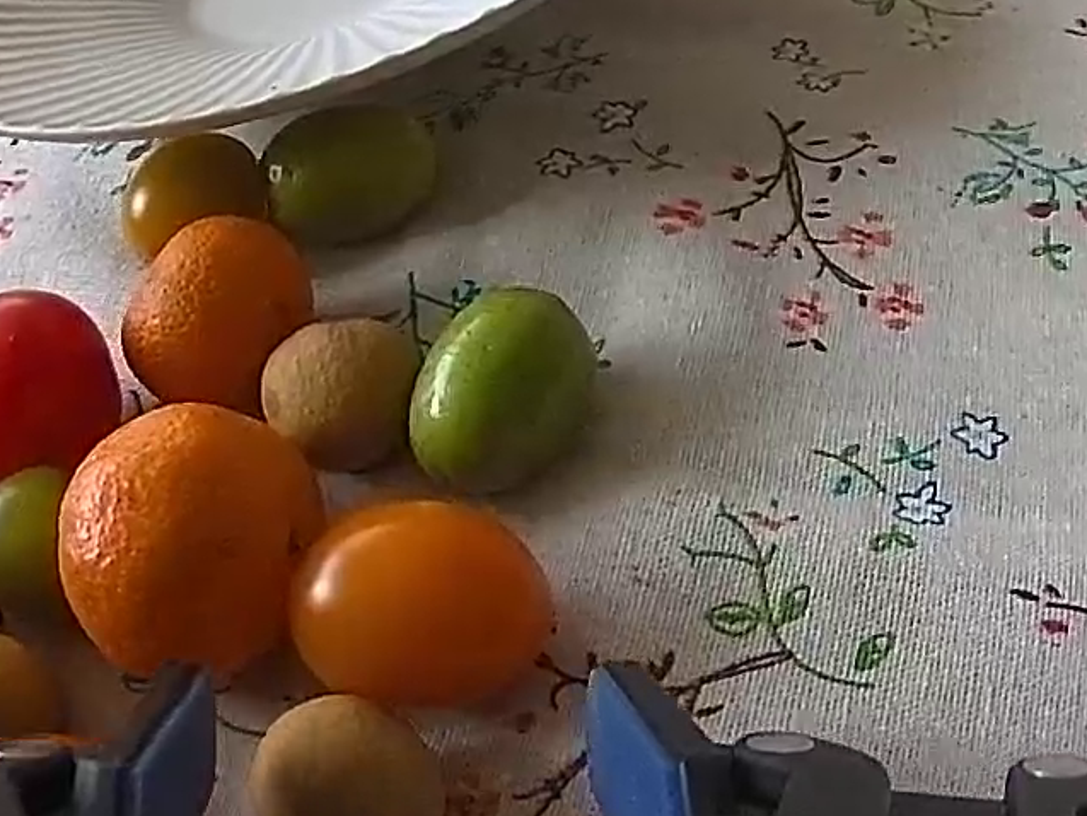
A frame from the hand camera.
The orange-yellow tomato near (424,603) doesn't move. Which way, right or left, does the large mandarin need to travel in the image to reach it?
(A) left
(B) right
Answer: B
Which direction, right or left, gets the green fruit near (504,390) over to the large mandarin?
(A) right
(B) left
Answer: B
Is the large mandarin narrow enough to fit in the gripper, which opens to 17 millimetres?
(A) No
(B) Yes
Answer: A
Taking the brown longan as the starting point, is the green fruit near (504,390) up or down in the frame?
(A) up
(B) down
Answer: A
